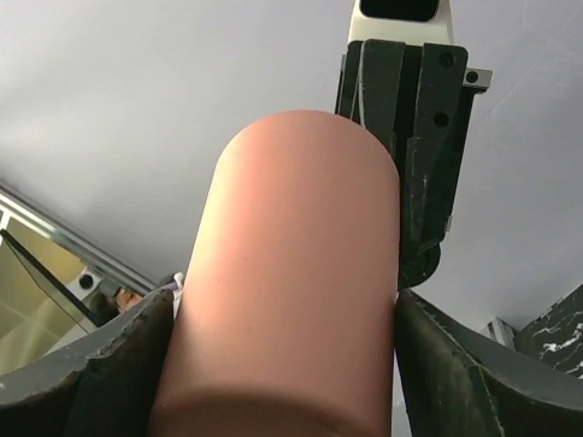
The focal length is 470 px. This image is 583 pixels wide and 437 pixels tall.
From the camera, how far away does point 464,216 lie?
660mm

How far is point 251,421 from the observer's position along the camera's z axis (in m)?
0.10

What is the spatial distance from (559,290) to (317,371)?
0.67m

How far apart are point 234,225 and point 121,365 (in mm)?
56

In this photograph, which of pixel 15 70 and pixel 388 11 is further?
pixel 15 70

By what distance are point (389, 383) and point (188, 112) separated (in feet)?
2.03

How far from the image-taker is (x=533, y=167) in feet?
2.01

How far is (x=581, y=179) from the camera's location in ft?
1.99

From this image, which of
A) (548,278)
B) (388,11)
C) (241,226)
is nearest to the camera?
(241,226)

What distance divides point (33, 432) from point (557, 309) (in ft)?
2.19

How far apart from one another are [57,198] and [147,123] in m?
0.23

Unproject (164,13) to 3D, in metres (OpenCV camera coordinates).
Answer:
(-0.169, -0.271, 0.632)

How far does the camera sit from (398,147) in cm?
23.1

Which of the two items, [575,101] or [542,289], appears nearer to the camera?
[575,101]

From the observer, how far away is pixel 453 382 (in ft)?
0.29

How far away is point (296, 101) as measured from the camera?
0.65 meters

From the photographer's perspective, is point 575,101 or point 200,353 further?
point 575,101

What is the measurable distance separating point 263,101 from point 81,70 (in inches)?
10.81

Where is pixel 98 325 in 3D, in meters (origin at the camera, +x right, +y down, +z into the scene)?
(-0.271, 0.150, 0.652)

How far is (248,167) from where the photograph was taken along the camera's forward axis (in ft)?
0.52

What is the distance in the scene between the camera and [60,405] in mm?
68

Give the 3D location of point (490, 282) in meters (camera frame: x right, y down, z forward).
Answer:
(0.294, 0.094, 0.691)

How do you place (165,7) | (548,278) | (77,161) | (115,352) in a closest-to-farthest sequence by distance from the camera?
(115,352) → (165,7) → (548,278) → (77,161)
